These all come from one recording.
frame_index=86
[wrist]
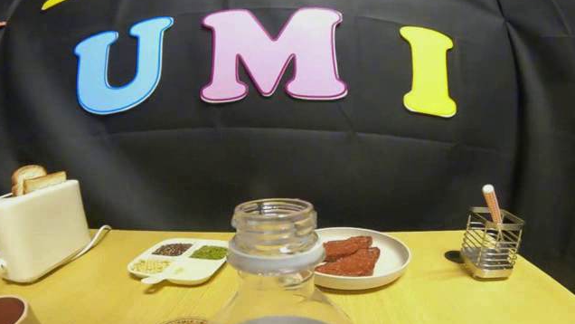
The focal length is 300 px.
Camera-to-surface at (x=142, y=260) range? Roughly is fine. 40 centimetres
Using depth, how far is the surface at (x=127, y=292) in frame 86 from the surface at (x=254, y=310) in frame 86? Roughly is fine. 33 centimetres
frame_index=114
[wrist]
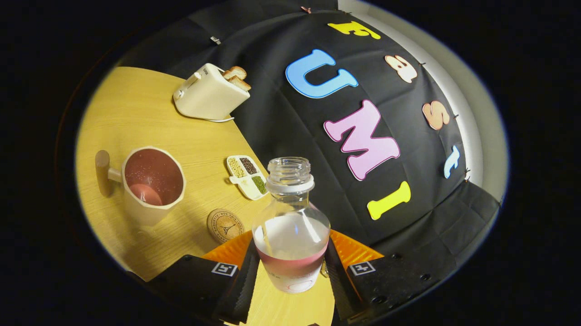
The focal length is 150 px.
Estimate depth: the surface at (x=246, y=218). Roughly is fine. 30 centimetres
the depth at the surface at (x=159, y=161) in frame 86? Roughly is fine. 67 centimetres
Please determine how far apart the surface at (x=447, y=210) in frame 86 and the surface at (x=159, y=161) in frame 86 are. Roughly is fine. 74 centimetres
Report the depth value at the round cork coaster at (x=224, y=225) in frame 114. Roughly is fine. 24 centimetres
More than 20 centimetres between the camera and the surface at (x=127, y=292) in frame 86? Yes
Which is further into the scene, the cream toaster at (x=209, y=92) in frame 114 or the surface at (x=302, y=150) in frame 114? The surface at (x=302, y=150) in frame 114
